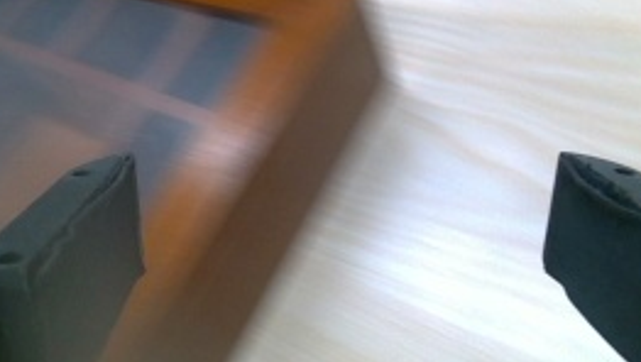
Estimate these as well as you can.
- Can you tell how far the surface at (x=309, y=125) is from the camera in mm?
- 197 mm
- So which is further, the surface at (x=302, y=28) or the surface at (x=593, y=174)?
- the surface at (x=302, y=28)
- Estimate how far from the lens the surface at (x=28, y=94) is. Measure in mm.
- 238 mm
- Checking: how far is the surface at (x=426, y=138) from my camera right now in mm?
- 220 mm
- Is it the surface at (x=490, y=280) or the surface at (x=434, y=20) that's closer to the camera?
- the surface at (x=490, y=280)
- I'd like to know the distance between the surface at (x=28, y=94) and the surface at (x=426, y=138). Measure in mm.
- 181 mm
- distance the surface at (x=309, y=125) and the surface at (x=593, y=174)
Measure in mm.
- 120 mm
